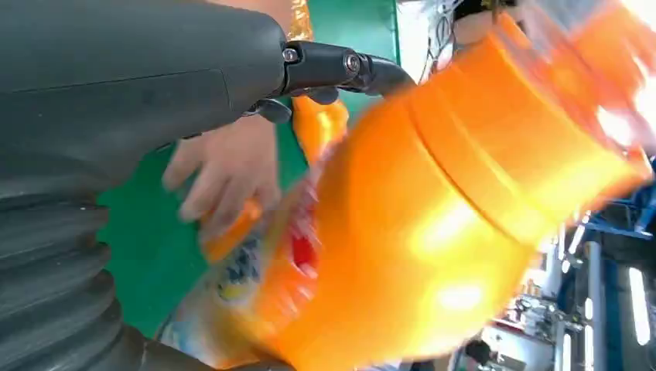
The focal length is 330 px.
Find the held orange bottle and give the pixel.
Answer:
[433, 233]

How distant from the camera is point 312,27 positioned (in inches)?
18.68

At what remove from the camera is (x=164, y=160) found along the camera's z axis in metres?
0.32

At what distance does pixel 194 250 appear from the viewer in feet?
1.20

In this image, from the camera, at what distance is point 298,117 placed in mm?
428
